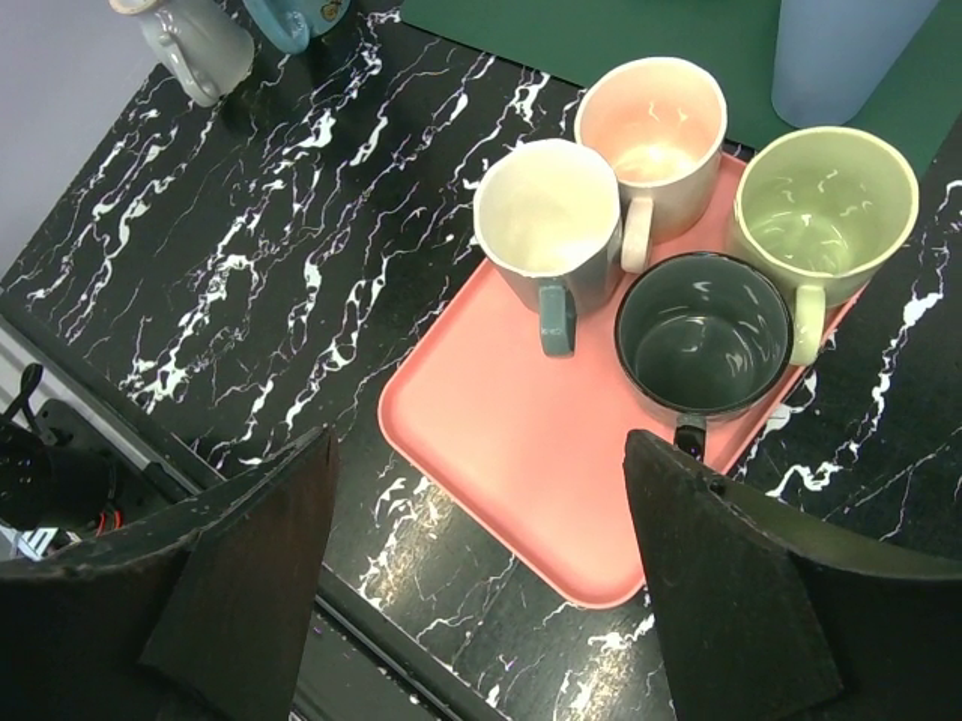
To reach the pink tray @ <516, 428>, does the dark mug @ <702, 323> need to go left or right, judging by the image? Answer: Left.
In terms of horizontal position, is the gripper to the right of the green mug @ <827, 199>? (Y/N) Answer: N.
Which direction on screen, down or up, brings the green mug @ <827, 199> to the dark mug @ <702, 323>? Answer: Down.
